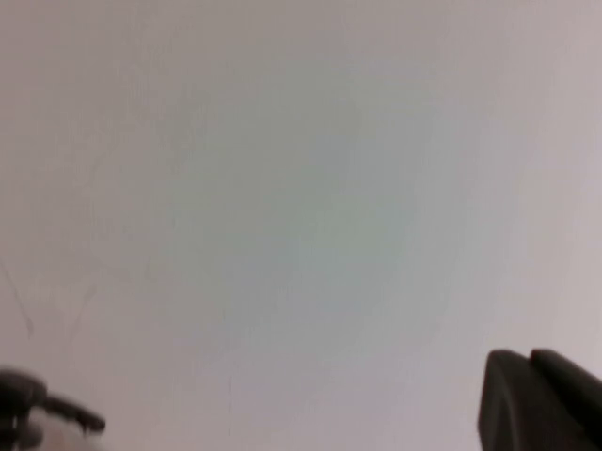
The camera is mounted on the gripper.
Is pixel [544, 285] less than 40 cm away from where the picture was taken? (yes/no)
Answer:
no
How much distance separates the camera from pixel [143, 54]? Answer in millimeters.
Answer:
536 mm
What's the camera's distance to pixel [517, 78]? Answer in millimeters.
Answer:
539 mm
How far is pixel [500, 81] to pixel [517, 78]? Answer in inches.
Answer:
0.6 in
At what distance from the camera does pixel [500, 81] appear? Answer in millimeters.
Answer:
540 mm
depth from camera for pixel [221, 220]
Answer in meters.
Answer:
0.567 m
